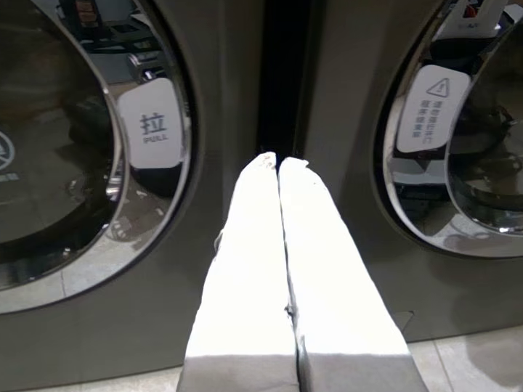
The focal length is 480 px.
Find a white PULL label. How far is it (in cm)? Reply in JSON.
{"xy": [441, 84], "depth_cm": 43.8}
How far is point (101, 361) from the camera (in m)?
0.789
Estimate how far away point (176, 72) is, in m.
0.405
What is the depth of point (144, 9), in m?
0.359
